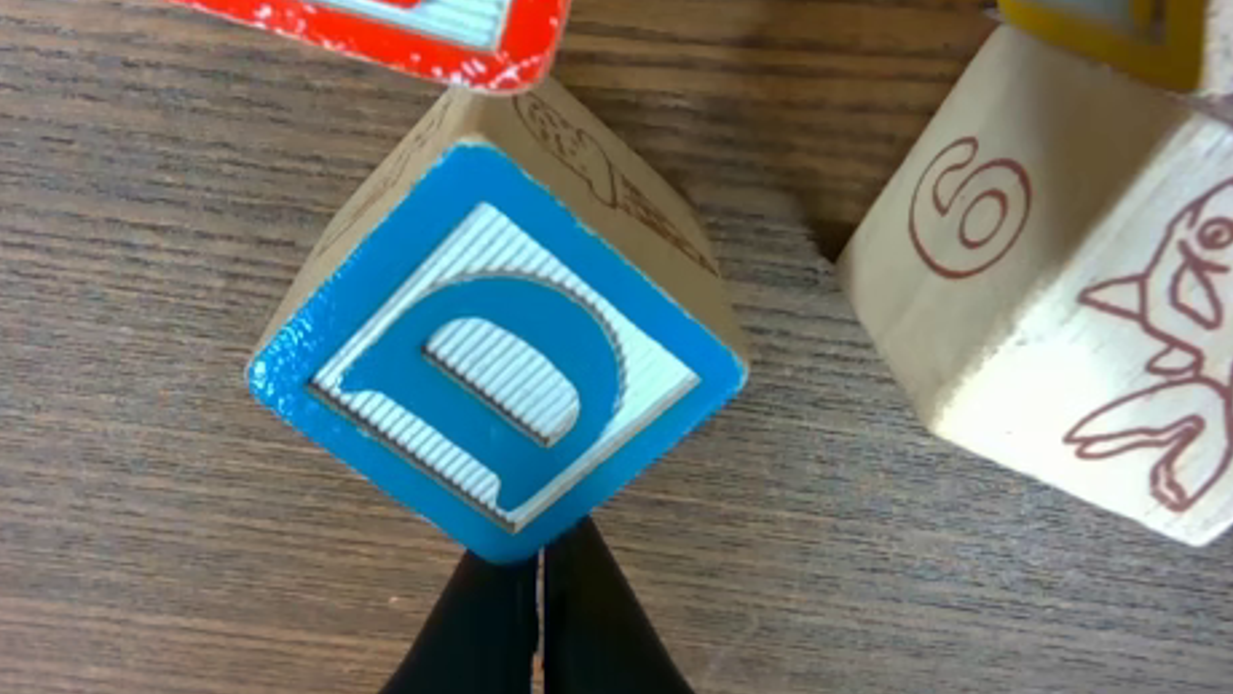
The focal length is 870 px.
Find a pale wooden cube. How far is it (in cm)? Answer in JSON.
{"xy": [1124, 282], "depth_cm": 6.3}
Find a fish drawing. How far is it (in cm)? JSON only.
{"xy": [1212, 296], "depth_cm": 6.3}
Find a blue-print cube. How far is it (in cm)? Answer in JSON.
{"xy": [499, 352], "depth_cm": 6.6}
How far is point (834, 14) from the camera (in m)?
0.085
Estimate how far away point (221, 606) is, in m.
0.122
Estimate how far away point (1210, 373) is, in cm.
6.6
